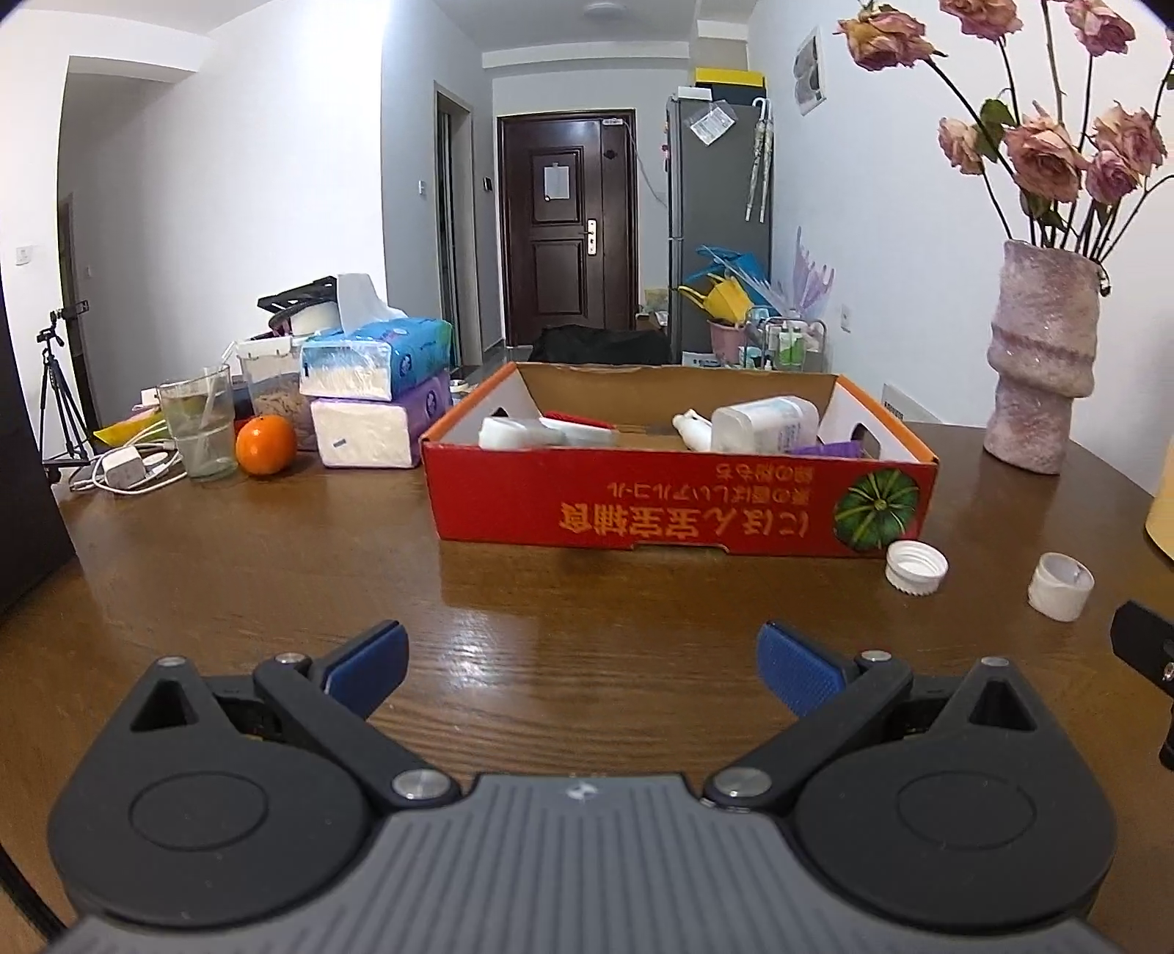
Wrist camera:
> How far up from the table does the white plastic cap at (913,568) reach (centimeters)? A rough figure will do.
2 cm
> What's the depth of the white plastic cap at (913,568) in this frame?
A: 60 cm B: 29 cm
B
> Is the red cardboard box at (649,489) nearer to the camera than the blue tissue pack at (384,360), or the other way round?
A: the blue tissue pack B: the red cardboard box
B
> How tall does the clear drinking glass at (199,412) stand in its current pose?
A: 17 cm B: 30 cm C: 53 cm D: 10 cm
D
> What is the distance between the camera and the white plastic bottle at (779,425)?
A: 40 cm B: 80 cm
A
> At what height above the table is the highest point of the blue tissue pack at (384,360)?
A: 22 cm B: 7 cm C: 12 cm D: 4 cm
C
